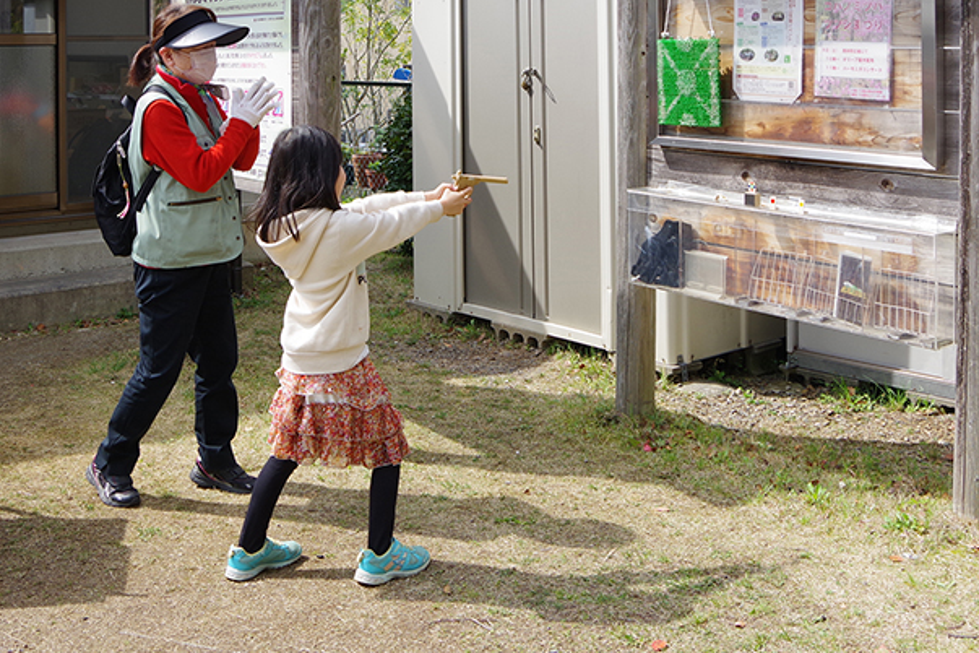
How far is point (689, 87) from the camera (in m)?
4.852
